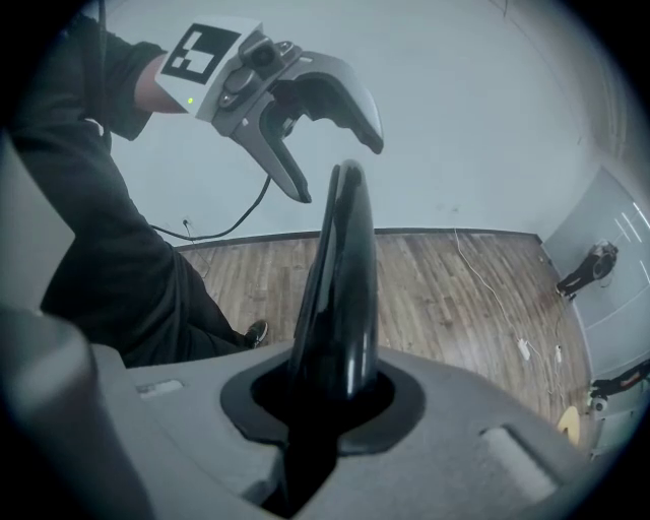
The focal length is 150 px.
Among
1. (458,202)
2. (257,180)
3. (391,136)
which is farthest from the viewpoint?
(458,202)

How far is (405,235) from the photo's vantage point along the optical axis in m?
1.44

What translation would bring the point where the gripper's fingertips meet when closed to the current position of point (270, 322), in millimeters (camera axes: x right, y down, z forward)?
(-365, 351, 848)

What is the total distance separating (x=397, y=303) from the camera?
3.424ft

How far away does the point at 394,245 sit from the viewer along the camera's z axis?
4.441ft

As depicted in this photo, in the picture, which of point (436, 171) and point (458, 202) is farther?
point (458, 202)

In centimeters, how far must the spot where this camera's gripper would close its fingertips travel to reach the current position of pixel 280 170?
12.8

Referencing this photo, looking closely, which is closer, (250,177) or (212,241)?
(250,177)

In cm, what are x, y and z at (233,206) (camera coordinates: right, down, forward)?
(-71.0, -42.4, 102.5)

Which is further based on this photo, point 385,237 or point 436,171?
point 385,237

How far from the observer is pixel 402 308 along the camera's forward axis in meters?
1.02

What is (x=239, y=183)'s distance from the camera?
0.89 m

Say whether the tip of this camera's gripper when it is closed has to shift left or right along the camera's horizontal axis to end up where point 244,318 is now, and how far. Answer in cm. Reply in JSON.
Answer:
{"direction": "left", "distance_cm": 56.4}

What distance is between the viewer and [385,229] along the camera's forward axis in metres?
1.38

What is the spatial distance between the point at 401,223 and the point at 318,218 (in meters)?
0.79

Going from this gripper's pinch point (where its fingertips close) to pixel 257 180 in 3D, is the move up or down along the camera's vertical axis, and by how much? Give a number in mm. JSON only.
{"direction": "up", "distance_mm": 601}

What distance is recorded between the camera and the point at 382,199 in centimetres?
112.1

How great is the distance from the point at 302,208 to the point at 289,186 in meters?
1.08

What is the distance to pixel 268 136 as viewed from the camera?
0.10 metres

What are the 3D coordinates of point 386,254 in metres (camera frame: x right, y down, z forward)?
(0.529, -0.069, 1.292)

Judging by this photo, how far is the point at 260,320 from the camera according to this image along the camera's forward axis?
94.0 centimetres

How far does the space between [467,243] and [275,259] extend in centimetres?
210.4

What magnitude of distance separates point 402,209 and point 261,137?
1379 mm

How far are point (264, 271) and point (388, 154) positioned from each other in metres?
1.23

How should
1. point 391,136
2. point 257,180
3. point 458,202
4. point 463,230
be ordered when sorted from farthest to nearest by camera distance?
point 463,230 > point 458,202 > point 257,180 > point 391,136

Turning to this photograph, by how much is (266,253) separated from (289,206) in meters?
0.46

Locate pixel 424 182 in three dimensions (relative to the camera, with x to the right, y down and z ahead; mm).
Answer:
(761, -624, 996)
